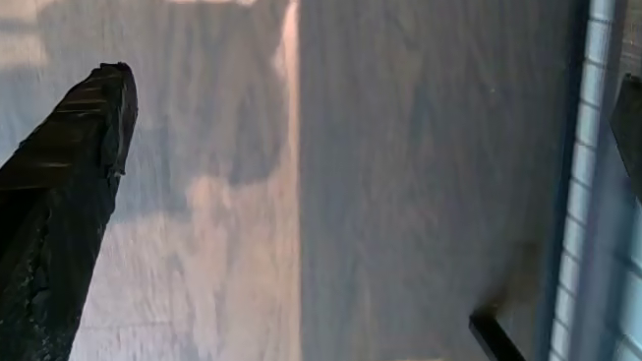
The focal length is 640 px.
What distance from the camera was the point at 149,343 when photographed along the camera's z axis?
46.9cm

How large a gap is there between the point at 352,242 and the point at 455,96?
0.419ft

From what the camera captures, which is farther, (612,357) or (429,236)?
(429,236)

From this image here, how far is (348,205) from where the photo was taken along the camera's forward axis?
454 millimetres

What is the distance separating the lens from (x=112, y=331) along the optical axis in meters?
0.461

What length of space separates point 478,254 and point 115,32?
1.000ft

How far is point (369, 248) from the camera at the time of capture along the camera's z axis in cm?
46.9

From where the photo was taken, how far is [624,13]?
0.278 metres

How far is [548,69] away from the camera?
1.442ft

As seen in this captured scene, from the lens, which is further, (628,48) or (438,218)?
(438,218)

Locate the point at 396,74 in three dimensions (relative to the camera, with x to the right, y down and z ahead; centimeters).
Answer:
(5.1, -7.2, 42.4)

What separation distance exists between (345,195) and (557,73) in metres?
0.173

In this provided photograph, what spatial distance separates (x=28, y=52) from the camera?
15.03 inches

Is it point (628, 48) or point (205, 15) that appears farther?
point (205, 15)

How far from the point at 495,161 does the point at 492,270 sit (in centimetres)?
9.0

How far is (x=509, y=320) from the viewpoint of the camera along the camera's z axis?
512mm

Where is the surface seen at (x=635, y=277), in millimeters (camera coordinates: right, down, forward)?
(142, 43, 289)

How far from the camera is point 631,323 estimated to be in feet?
0.970

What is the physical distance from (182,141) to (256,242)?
0.296 feet

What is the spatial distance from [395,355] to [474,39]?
25.1 cm

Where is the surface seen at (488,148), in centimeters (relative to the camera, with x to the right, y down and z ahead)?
(12.0, -2.4, 45.5)
